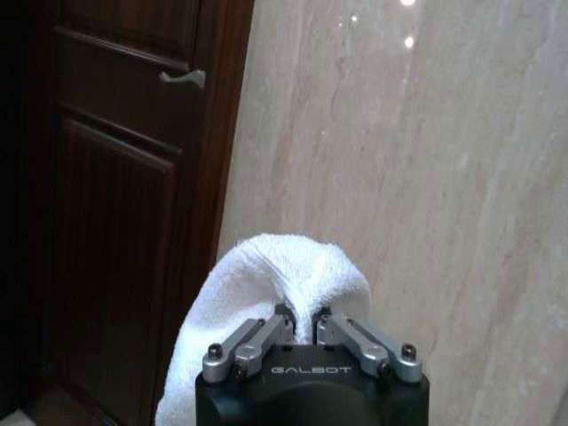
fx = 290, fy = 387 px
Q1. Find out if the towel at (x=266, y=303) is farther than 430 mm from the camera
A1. No

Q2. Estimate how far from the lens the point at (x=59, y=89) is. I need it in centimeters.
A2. 77.4 cm or so.

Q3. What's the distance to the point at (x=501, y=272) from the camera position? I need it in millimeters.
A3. About 368 mm.

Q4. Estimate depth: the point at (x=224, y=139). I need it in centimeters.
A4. The point at (x=224, y=139) sits about 47.0 cm away.

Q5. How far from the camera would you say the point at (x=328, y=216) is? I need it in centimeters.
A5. About 44.0 cm.

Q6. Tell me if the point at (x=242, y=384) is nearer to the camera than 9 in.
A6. Yes

